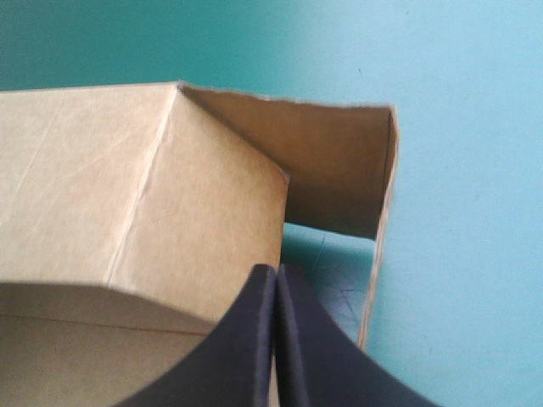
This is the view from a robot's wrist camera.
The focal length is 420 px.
Depth estimate for pixel 175,370, please.
About 7 centimetres.
Depth estimate for pixel 262,309, please.
About 9 centimetres.
Depth estimate for pixel 237,373, please.
About 7 centimetres.
Depth estimate for pixel 473,292, please.
About 33 centimetres.
Depth estimate for pixel 260,388, please.
About 6 centimetres.
